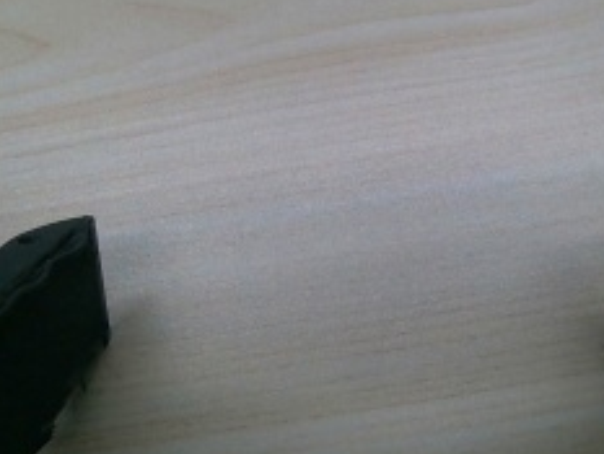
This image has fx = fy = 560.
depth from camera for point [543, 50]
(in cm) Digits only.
14.2
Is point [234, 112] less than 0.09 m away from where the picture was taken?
No.
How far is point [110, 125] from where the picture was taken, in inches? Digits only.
5.4
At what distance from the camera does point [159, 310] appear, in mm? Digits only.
116
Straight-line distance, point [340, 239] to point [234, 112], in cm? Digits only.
4.2
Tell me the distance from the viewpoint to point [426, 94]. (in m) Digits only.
0.138
